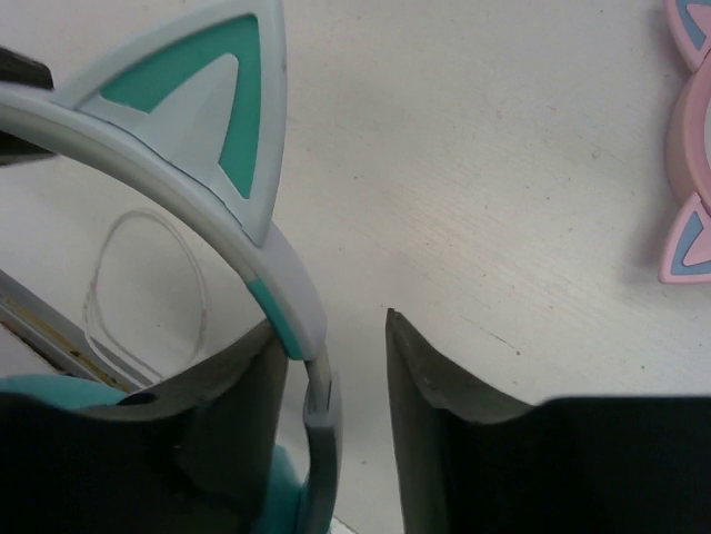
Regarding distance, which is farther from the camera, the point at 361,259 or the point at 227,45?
the point at 361,259

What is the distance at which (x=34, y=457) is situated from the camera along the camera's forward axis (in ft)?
0.110

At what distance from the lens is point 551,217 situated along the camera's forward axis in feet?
0.893

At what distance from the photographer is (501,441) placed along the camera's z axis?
0.045 metres

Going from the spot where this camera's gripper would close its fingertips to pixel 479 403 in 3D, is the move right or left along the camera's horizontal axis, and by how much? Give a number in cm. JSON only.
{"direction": "right", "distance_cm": 2.7}

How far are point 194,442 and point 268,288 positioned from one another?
0.154 ft

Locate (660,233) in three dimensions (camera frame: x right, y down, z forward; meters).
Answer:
(0.186, -0.025, 0.262)

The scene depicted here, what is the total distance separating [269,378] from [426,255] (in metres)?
0.192

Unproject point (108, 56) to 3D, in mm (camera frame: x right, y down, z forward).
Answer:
(-50, -44, 88)

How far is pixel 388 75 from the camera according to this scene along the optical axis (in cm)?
29.2

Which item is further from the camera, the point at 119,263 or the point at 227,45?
the point at 119,263

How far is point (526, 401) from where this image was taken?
0.886ft

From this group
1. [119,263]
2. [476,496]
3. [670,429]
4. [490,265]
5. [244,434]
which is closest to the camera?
[670,429]

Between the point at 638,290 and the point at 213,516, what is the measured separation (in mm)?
275

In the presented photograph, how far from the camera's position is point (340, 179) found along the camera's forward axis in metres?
0.294

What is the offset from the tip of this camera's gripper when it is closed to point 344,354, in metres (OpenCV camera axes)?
(-0.001, 0.037, 0.139)

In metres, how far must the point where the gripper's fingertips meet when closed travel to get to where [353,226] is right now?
0.150

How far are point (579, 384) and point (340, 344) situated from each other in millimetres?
151

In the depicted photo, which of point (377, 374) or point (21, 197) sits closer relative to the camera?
point (377, 374)

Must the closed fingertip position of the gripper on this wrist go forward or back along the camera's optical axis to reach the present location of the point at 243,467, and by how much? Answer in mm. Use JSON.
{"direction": "back", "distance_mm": 65}

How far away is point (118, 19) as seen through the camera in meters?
0.324

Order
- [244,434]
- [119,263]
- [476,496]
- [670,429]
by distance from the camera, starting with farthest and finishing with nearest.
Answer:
[119,263], [244,434], [476,496], [670,429]

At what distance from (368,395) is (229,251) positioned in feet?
0.685

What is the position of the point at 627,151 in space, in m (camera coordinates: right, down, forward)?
(0.168, -0.075, 0.267)

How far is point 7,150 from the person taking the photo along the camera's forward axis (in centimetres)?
10.5

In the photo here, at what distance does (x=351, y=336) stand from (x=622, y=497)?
0.261 m

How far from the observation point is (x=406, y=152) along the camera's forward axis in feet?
0.944
